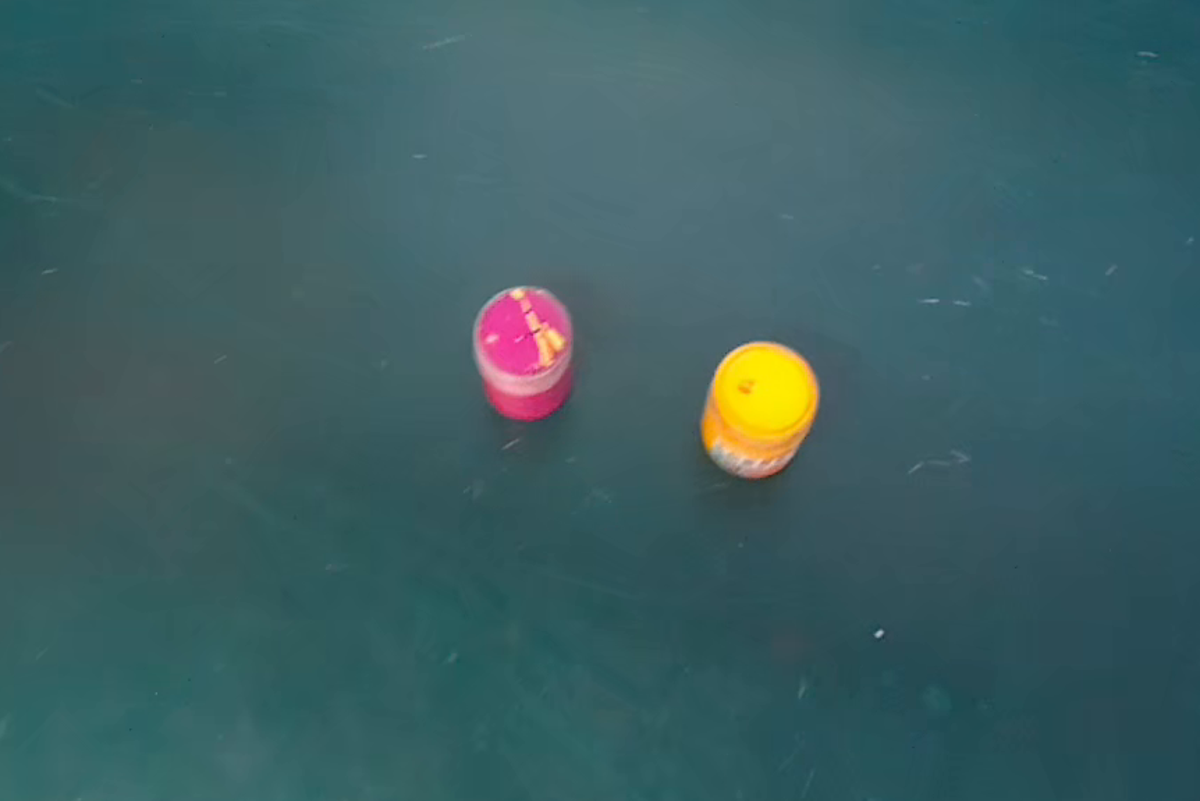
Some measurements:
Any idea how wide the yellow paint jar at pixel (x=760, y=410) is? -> about 0.034m
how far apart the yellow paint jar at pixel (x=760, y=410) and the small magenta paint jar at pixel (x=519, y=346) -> about 0.083m
